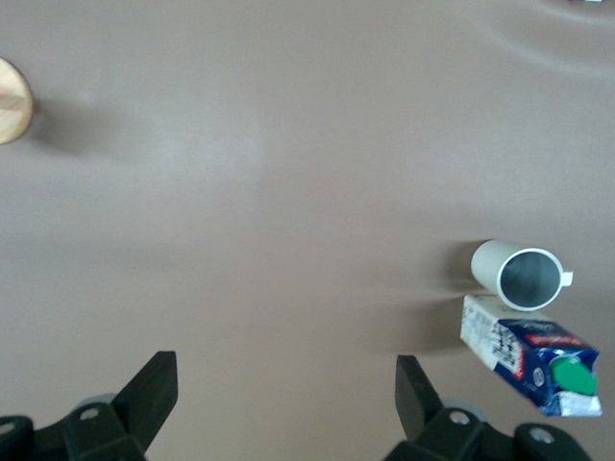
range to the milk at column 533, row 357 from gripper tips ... 355 mm
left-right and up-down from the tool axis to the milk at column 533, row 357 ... 253 mm right, 93 mm down
